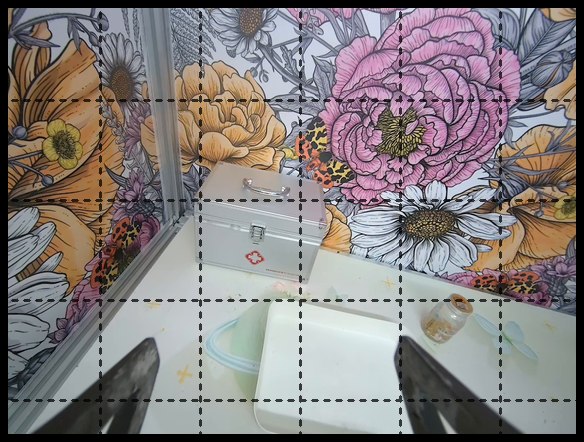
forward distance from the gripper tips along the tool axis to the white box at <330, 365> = 19.7 cm
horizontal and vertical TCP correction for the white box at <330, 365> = 8.6 cm right / 31.2 cm down
